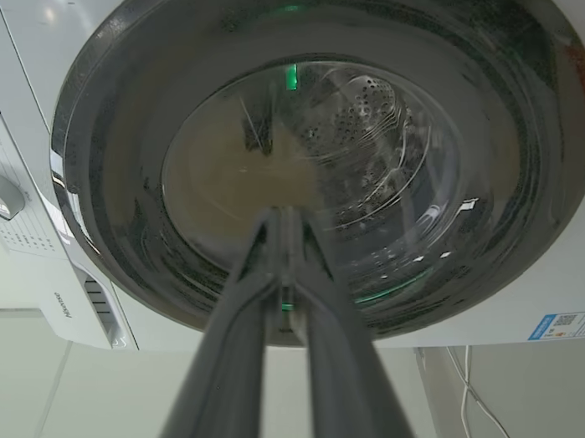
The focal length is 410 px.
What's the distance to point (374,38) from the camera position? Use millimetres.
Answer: 298 mm
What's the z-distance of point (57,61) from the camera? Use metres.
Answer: 0.335 m
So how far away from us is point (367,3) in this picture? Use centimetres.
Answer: 27.8 cm
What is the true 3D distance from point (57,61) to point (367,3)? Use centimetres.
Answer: 25.7 cm
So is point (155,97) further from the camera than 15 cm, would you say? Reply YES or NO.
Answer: YES
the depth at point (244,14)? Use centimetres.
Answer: 28.3 cm
